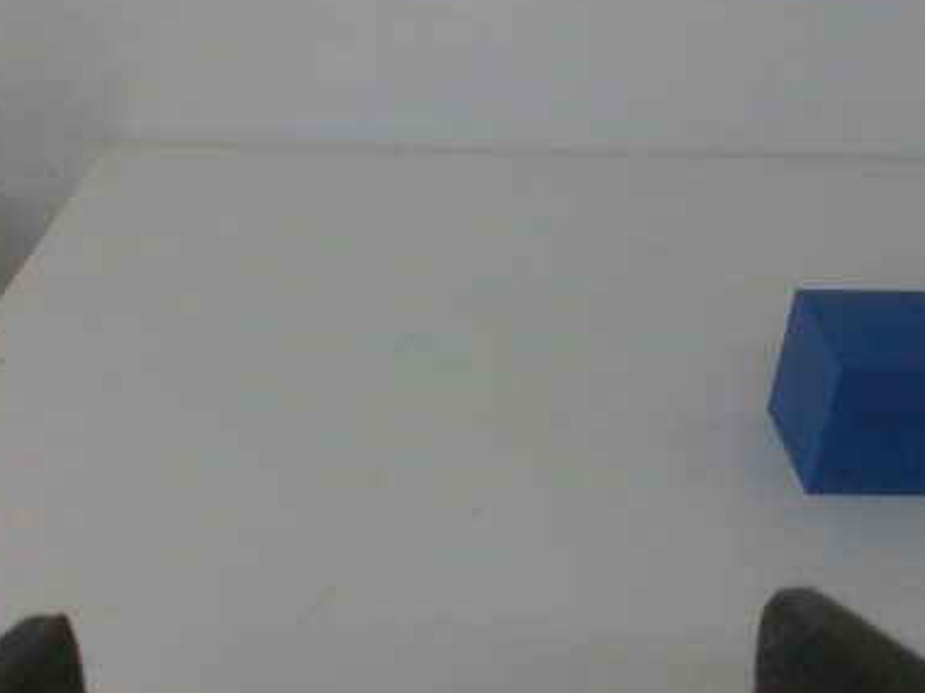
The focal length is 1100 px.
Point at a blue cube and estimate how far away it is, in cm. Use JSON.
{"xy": [884, 395], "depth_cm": 33.7}
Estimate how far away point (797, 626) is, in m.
0.106
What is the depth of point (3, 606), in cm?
32.2
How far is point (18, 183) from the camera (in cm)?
65.2
